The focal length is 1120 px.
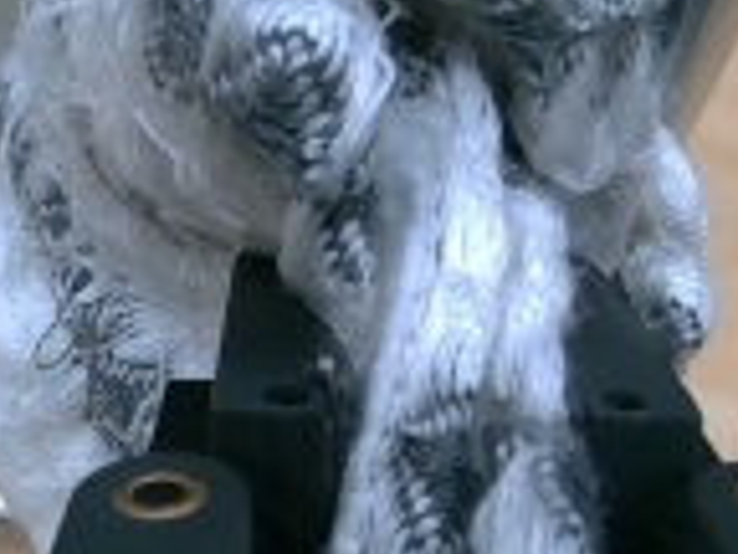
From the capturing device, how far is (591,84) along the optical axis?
9.5 cm

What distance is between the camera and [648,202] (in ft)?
0.347

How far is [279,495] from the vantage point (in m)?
0.081

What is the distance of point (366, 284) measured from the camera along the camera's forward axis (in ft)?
0.295

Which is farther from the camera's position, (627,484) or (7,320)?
(7,320)

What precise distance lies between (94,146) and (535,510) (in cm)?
5.4

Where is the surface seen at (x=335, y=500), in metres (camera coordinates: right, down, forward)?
(-0.003, 0.017, 0.083)

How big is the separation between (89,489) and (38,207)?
0.151ft

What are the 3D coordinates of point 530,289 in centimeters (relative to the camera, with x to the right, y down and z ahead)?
(1.3, 0.1, 9.0)

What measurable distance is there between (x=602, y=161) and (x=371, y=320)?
0.087 feet

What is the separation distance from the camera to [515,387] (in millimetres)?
86

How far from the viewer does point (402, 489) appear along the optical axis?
81 millimetres

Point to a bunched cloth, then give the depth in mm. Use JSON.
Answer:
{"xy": [386, 182], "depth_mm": 90}

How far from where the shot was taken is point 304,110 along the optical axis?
0.087 meters

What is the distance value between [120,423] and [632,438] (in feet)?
0.160

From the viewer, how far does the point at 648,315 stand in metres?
0.105
